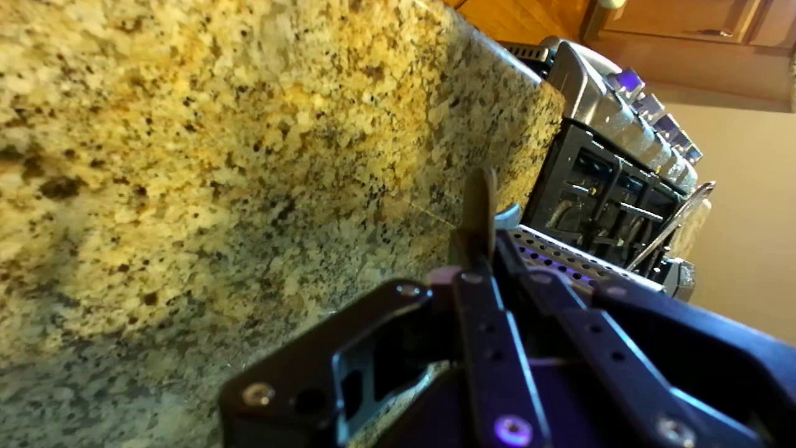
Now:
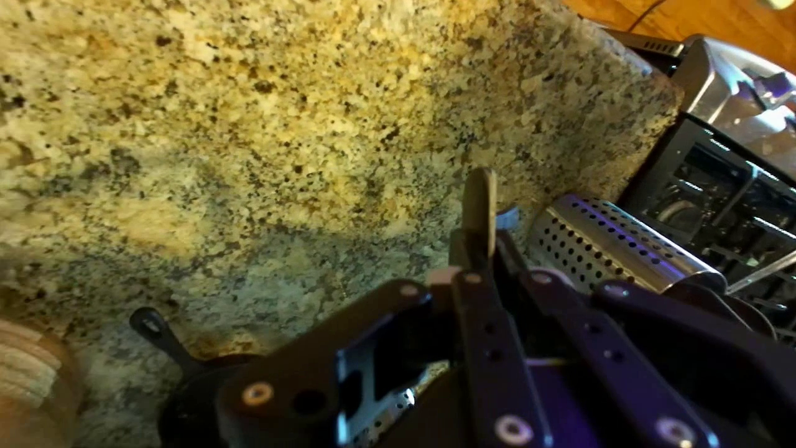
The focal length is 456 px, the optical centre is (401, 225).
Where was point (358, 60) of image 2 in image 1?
[222, 117]
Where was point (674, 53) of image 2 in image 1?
[541, 58]
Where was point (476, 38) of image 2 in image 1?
[376, 66]
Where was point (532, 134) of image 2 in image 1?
[443, 171]
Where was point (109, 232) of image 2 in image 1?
out of view
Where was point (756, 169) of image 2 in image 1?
[620, 161]
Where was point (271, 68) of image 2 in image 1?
[69, 154]
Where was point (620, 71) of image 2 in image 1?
[516, 85]
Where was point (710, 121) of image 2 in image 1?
[587, 123]
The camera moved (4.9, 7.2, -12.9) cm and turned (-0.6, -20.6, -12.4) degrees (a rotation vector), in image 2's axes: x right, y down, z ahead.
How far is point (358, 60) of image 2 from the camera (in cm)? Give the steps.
In image 1: (222, 117)
Lens distortion: small
With the camera's turn undone = (222, 117) rotated by (0.6, 20.6, 12.4) degrees = (419, 102)
Disparity in x = 419 - 358 = 61 px
Pixels from centre = 419 - 401 = 18 px
Depth = (focal length * move right - pixels from centre * move ahead) / disparity = (456 * 4.9 - 18 * (-12.9)) / 61 = (2234.4 - (-232.2)) / 61 = 2466.6 / 61 = 40.4 cm
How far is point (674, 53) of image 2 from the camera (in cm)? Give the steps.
In image 1: (541, 58)
Lens distortion: small
With the camera's turn undone = (541, 58) rotated by (0.6, 20.6, 12.4) degrees = (798, 76)
Disparity in x = 798 - 674 = 124 px
Pixels from centre = 798 - 401 = 397 px
Depth = (focal length * move right - pixels from centre * move ahead) / disparity = (456 * 4.9 - 397 * (-12.9)) / 124 = (2234.4 - (-5121.3)) / 124 = 7355.7 / 124 = 59.3 cm
